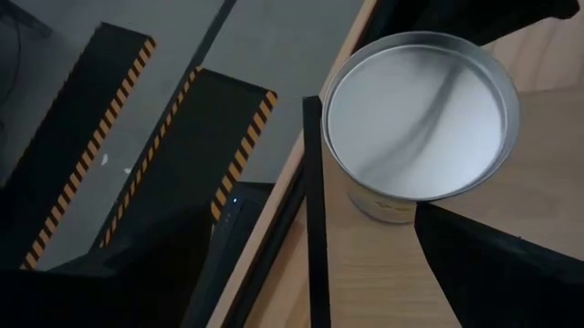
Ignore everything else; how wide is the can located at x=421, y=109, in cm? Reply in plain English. The can located at x=421, y=109 is roughly 6.9 centimeters across.
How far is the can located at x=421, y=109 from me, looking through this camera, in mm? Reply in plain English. From the lens, the can located at x=421, y=109 is about 110 millimeters away.
